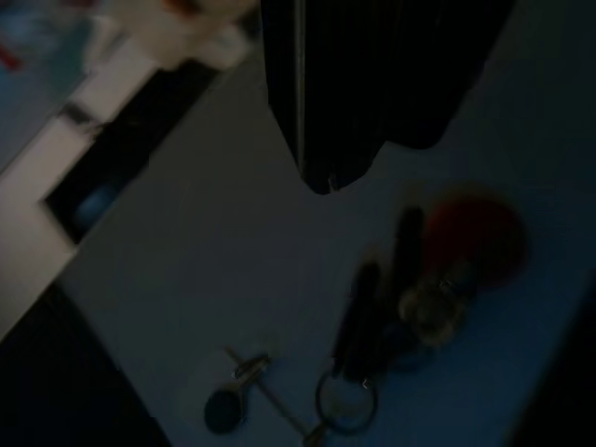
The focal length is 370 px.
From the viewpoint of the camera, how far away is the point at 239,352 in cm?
20.5

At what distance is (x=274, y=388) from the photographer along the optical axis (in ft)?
0.624

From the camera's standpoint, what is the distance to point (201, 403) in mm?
209

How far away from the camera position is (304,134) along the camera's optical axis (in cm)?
7.4

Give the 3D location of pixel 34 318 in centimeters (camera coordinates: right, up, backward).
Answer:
(-20.6, -6.9, -28.8)

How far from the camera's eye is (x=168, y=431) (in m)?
0.215

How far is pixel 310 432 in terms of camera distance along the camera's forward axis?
0.175 m

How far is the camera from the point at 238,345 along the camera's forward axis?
206 mm

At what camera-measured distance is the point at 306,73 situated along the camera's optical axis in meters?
0.064

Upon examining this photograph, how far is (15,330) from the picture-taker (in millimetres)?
296
